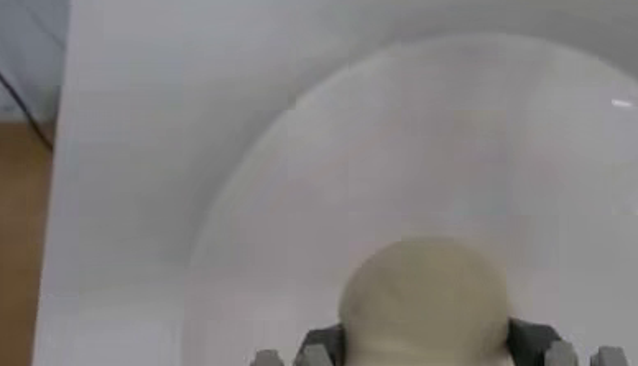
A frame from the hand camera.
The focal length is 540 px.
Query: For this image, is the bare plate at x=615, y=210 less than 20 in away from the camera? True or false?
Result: True
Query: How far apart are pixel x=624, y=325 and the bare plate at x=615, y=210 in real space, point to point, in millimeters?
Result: 67 mm
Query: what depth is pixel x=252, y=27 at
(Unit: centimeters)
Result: 28.7 cm
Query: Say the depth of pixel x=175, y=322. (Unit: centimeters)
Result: 28.4 cm
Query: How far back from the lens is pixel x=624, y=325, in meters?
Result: 0.283 m
